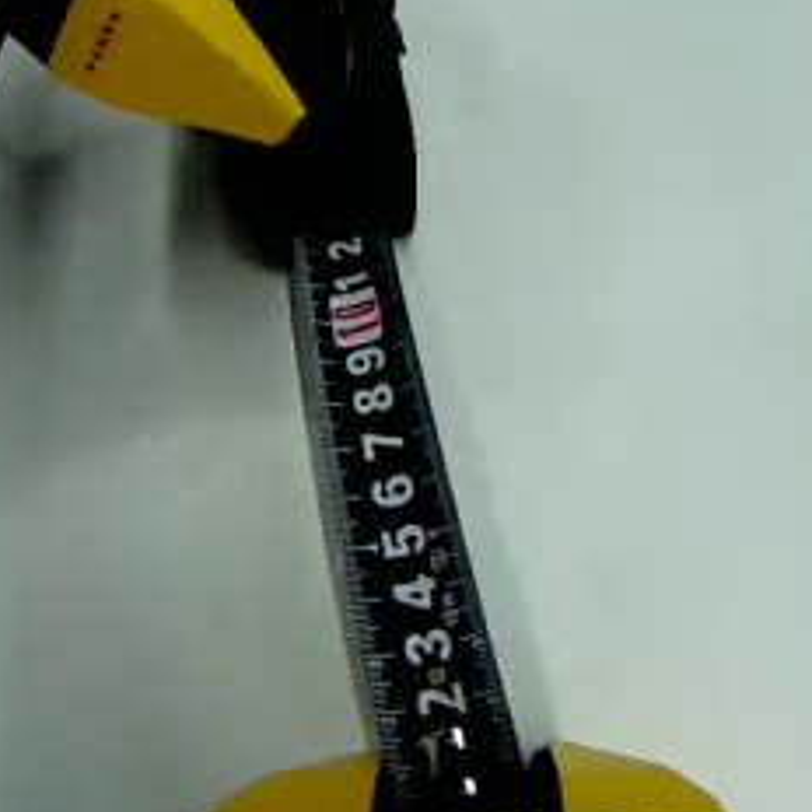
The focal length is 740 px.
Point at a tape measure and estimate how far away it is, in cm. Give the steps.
Position in the image: (414, 624)
Edges: (329, 544), (455, 512)
Size in pixels = sqrt((455 - 329)^2 + (544 - 512)^2) = 130 px
Real size ≈ 2.4 cm
Depth = focal length * real size / size in pixels = 740 * 2.4 / 130 = 13.7 cm
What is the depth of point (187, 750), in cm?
12.9
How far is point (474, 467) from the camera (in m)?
0.151
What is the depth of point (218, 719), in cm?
13.2
